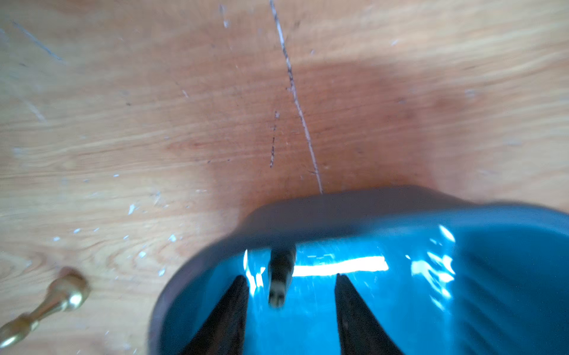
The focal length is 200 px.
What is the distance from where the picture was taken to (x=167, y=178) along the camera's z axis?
0.413 feet

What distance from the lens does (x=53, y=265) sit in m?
0.145

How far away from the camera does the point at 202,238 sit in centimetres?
13.3

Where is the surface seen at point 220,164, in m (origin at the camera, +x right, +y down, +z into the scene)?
(-0.041, -0.004, 0.122)

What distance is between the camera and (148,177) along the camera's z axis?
4.99 inches

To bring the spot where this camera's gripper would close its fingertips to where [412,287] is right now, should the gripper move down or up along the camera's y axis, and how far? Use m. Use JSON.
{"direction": "down", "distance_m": 0.018}

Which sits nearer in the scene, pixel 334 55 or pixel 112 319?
pixel 334 55

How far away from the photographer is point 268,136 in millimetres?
116

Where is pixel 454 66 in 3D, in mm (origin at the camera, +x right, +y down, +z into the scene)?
(86, -51, 102)

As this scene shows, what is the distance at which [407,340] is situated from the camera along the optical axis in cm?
13.5

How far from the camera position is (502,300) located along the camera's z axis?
10.1 centimetres

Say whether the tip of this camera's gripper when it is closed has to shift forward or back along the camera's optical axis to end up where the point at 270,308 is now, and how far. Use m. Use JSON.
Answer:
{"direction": "forward", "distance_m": 0.043}

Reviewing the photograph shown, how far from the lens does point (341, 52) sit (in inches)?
4.10

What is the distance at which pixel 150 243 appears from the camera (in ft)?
0.448

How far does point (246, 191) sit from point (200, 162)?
0.033 meters

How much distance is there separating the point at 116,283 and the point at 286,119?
0.545 feet

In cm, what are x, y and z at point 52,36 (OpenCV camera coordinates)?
(-13.3, -7.2, 11.3)

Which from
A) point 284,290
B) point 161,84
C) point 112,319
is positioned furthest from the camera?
point 112,319

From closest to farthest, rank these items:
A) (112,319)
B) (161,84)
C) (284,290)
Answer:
(284,290) → (161,84) → (112,319)

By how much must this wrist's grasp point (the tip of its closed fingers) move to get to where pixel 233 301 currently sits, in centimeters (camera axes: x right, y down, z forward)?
(-2.0, -0.5, -2.0)

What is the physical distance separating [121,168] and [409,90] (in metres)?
0.176

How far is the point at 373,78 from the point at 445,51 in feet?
0.120

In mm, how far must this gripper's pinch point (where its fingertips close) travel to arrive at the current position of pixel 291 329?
69

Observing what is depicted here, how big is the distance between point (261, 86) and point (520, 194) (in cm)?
15.6

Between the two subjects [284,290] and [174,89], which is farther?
[174,89]

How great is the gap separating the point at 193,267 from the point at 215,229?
73 millimetres
